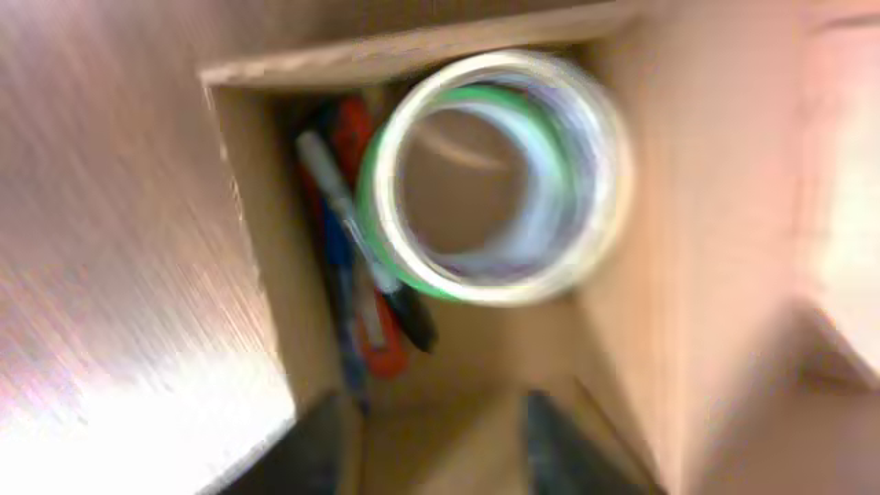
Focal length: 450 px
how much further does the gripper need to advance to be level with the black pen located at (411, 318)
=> Approximately 14.0 cm
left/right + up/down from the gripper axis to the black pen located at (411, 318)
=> 1.4 cm left / 7.1 cm down
